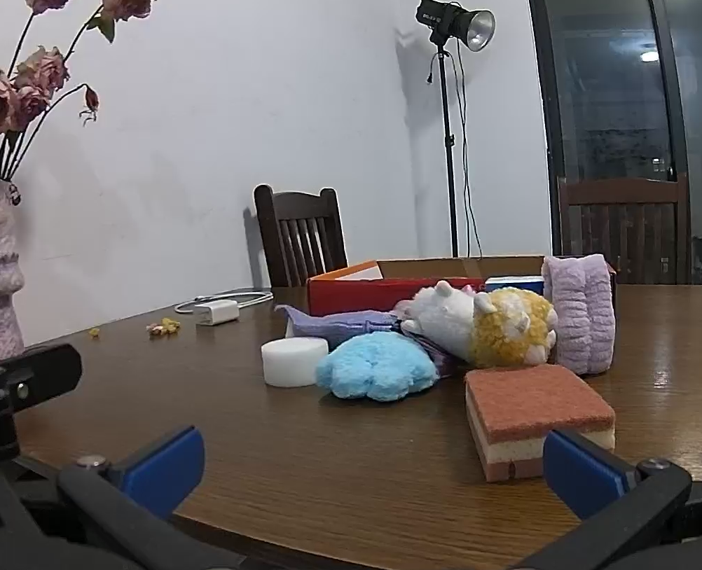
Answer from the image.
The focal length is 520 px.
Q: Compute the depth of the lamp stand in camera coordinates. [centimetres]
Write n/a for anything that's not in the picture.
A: 212.1
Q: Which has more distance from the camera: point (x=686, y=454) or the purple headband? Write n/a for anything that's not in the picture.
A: purple headband
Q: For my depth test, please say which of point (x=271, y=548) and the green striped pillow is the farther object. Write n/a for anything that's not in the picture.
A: n/a
